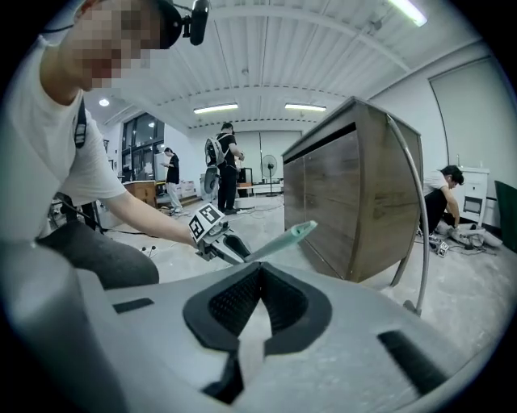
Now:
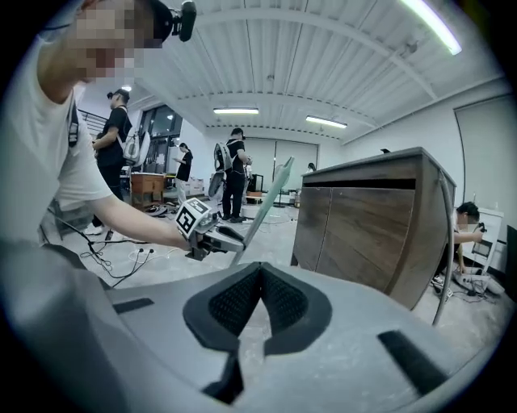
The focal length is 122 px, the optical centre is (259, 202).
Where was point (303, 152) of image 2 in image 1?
[287, 139]
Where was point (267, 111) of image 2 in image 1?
[247, 104]
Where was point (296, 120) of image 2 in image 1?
[276, 109]
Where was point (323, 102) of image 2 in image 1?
[300, 89]
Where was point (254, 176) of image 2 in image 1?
[243, 169]
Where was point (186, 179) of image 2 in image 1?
[176, 182]
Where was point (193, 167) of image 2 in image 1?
[181, 170]
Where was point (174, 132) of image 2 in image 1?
[158, 139]
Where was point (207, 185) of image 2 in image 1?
[198, 185]
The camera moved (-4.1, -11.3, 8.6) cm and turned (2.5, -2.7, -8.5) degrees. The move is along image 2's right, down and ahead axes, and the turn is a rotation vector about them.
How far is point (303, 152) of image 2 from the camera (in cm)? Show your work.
Same point in image 1: (287, 139)
Lens distortion: small
Without the rotation = (287, 139) rotated by (-2.5, 2.7, 8.5) degrees = (301, 150)
Shift in x = 301 - 303 = -2 px, too small to triangulate
Estimated depth ≈ 463.2 cm
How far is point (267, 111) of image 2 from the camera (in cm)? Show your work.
Same point in image 1: (247, 104)
Lens distortion: too large to triangulate
Estimated depth ≈ 323.9 cm
